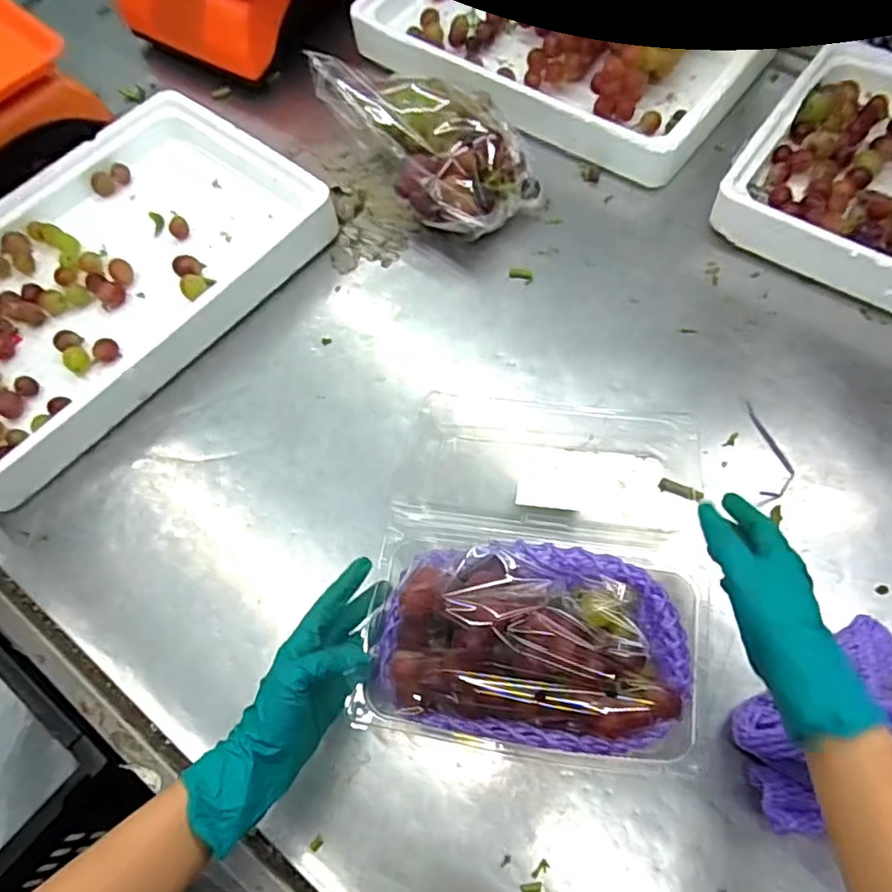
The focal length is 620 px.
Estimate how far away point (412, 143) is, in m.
0.62
